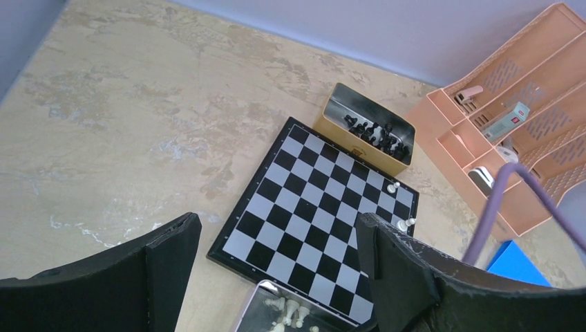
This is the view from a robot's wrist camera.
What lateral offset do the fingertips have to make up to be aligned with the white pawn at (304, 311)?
0.7 inches right
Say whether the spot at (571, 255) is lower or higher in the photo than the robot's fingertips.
Lower
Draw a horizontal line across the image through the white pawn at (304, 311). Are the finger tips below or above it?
Above
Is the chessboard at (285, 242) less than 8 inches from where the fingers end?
No
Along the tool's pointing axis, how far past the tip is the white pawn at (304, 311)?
About 1.6 inches
